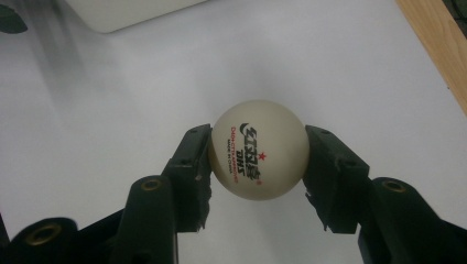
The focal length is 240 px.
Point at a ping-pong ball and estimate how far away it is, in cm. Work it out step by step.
Pixel: (258, 144)
Edge pixels: (209, 150), (308, 150)
Span in the image = 308 - 209 = 99 px
Physical span ≈ 3.7 cm
Depth = focal length * physical span / span in the image = 240 * 3.7 / 99 = 9.0 cm
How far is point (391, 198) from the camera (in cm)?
6.3
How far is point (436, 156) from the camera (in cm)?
28.2
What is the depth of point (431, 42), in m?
0.320
